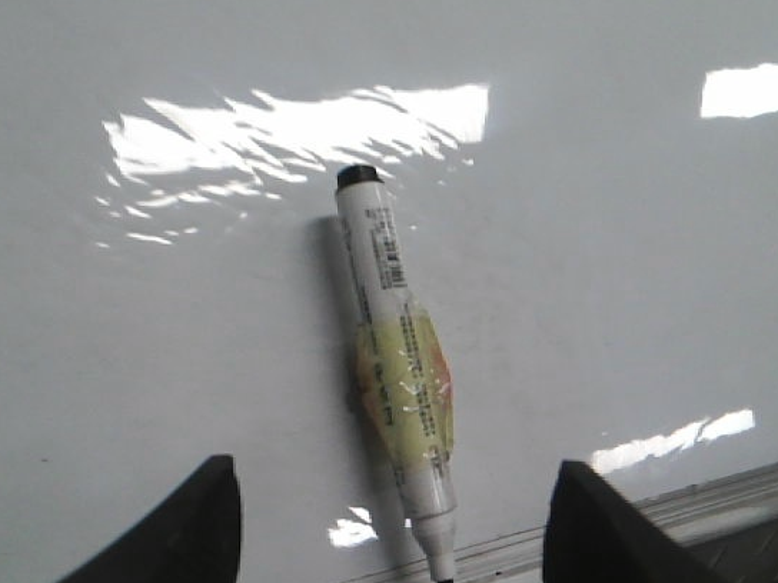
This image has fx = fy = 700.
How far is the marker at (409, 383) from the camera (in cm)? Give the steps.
Actual size ≈ 2.8 cm
Opposite edges: (359, 396), (449, 374)
Size in pixels = √((449 − 359)² + (396 − 374)²) = 93 px
Distance from the camera = focal length × actual size ÷ size in pixels = 700 × 2.8 ÷ 93 = 21.1 cm
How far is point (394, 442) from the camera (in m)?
0.20
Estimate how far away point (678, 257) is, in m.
0.26
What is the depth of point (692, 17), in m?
0.28
